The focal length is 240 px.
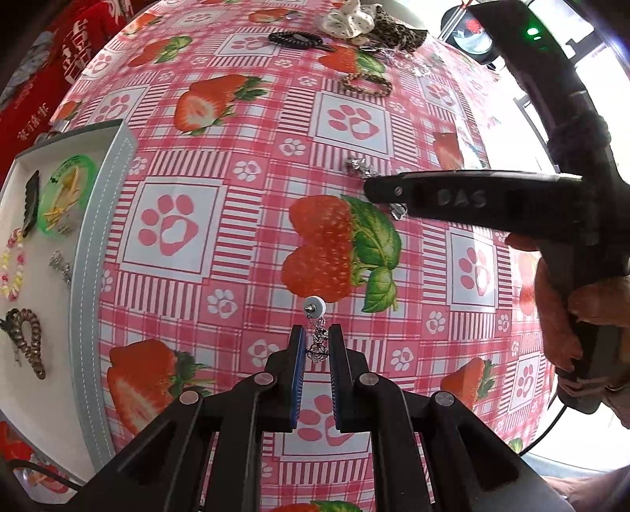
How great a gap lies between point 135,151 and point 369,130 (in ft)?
0.67

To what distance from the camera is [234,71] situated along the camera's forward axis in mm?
174

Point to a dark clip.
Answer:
[30, 201]

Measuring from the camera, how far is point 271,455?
132mm

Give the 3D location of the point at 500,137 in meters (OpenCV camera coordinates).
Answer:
(0.283, -0.204, 0.254)

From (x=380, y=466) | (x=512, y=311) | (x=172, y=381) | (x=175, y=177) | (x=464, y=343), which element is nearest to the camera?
(x=380, y=466)

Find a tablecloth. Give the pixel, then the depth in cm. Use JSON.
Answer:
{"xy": [181, 225], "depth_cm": 14.4}

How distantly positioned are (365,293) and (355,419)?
10.8 cm

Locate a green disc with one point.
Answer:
(69, 199)

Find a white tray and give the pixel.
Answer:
(106,221)

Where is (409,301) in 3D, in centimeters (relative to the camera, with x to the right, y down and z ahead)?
(6.8, 2.3, 17.0)

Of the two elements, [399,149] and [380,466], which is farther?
[399,149]

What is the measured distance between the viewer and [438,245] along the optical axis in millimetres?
184

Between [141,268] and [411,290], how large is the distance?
194 millimetres

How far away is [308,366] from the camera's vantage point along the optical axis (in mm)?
148

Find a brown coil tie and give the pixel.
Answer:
(28, 341)

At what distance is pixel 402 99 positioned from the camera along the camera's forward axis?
213mm

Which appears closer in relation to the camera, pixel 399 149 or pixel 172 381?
pixel 172 381

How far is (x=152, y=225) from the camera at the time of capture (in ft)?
0.46

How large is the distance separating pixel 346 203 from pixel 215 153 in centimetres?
10.7

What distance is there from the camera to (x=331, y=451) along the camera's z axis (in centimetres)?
14.0

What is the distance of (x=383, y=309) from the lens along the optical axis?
0.16 meters

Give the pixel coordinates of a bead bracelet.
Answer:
(12, 262)
